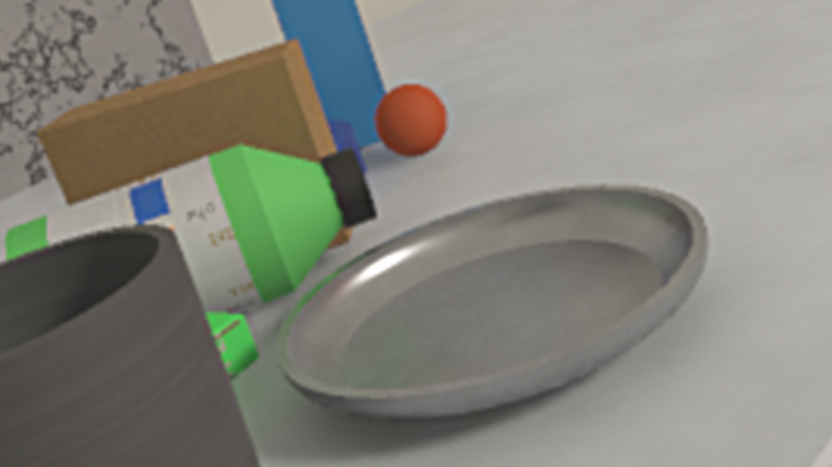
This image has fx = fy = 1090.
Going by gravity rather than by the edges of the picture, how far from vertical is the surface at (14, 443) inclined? about 1 degree
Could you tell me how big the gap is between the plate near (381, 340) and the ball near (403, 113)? about 14.3 centimeters
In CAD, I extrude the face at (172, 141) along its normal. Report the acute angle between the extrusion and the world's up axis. about 90 degrees
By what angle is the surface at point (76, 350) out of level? about 90 degrees
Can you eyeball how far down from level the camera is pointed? about 19 degrees
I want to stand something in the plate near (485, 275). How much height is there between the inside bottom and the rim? about 1.3 centimeters
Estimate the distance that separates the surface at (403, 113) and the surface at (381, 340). about 20.7 centimeters
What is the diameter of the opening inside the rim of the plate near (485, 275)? about 12.7 centimeters
